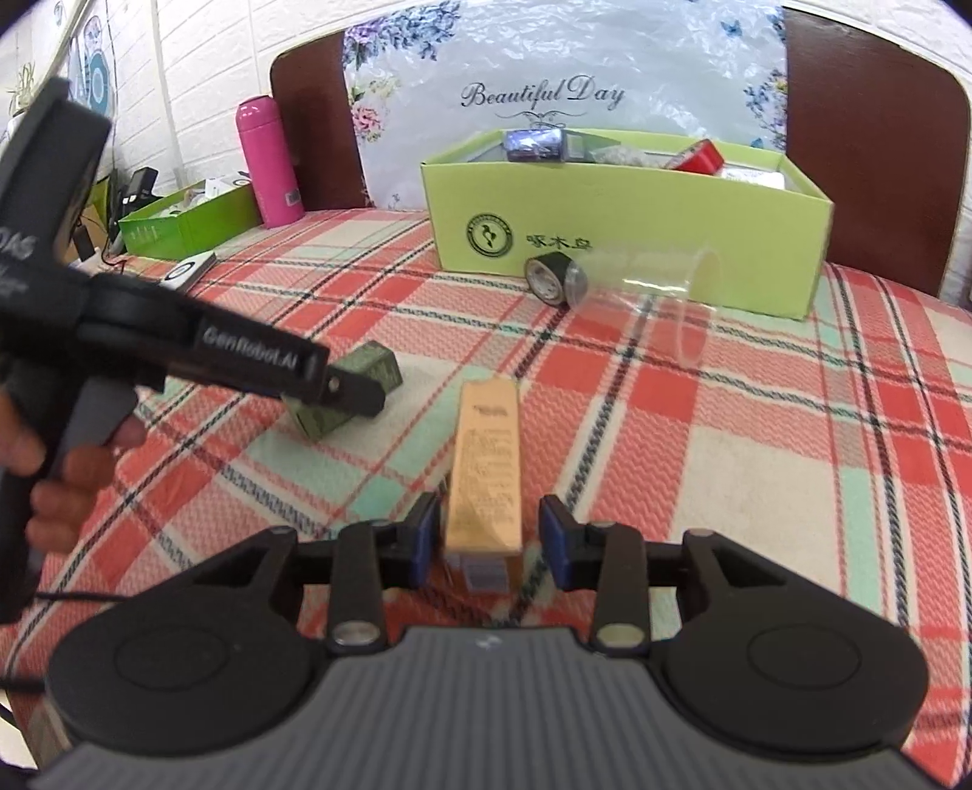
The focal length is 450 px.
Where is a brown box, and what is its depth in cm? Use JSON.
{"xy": [484, 525], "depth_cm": 11.7}
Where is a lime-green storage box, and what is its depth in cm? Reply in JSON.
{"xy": [767, 234], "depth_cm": 22.5}
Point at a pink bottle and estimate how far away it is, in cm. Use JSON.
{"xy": [258, 116], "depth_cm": 45.7}
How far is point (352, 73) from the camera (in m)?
0.427
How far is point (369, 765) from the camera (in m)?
0.033
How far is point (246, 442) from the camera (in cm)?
21.7
